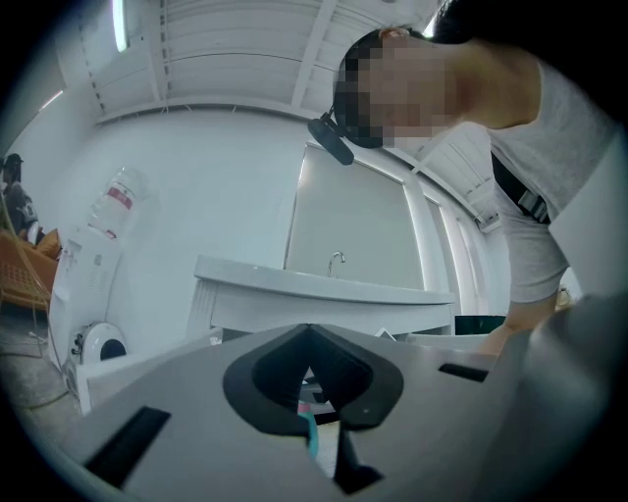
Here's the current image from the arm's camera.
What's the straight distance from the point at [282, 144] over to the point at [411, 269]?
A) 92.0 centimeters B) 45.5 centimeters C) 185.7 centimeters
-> C) 185.7 centimeters
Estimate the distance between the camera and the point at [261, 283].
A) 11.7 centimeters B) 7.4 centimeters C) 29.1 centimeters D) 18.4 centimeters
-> C) 29.1 centimeters
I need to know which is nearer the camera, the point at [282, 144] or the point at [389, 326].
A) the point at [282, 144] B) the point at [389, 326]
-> B) the point at [389, 326]
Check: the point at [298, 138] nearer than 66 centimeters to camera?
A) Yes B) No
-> B) No
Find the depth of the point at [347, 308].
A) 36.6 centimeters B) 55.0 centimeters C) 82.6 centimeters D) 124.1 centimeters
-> A) 36.6 centimeters
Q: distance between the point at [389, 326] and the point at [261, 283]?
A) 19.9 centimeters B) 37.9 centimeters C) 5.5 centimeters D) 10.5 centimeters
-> B) 37.9 centimeters
